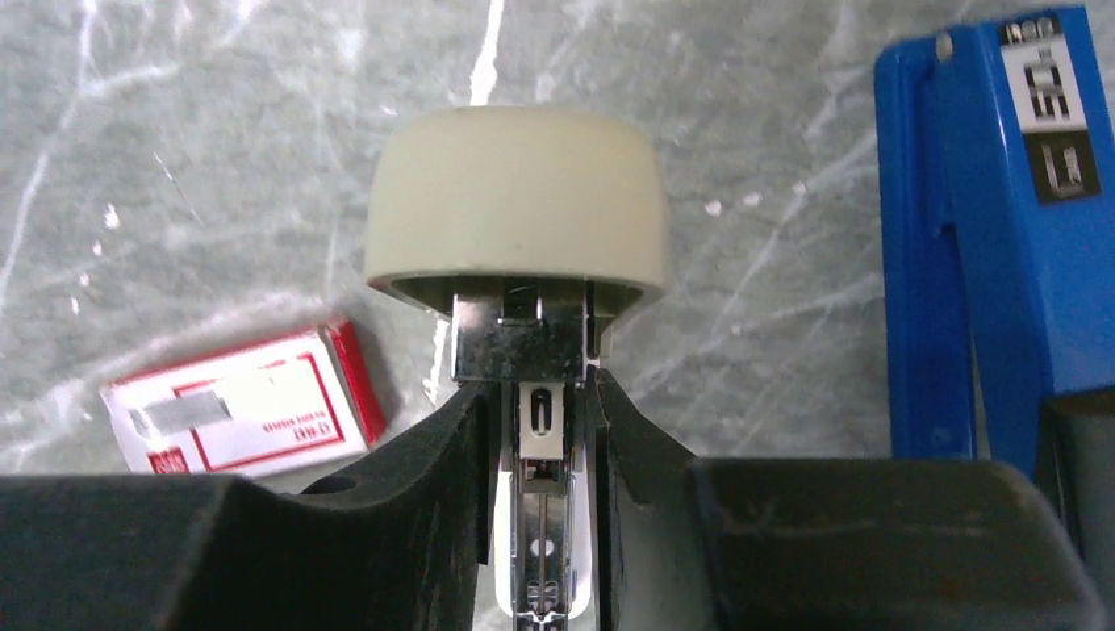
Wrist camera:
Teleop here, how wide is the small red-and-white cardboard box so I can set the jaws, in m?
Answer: around 0.037 meters
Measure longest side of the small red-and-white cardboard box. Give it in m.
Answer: around 0.072 meters
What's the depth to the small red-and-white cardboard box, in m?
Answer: around 0.158 meters
